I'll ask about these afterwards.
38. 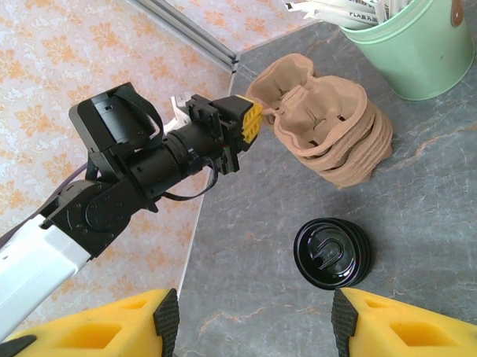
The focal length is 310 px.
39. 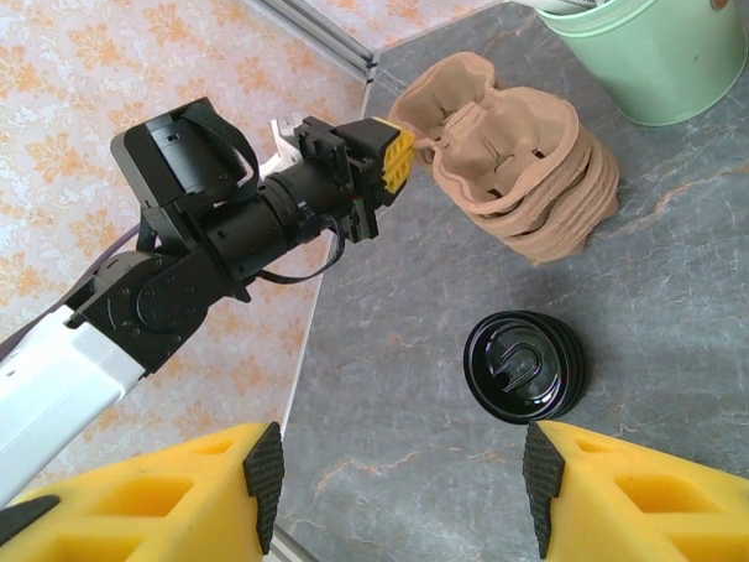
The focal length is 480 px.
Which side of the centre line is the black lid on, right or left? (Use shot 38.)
right
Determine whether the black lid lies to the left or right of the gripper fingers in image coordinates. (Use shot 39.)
right
